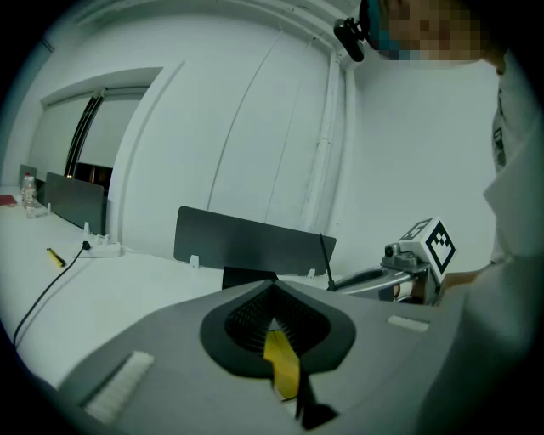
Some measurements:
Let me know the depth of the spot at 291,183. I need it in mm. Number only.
721
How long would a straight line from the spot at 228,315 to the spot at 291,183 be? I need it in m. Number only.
0.723
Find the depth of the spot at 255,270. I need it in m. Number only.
0.473
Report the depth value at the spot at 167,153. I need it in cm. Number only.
49.1
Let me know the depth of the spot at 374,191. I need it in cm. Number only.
77.3
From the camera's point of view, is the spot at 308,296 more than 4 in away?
no
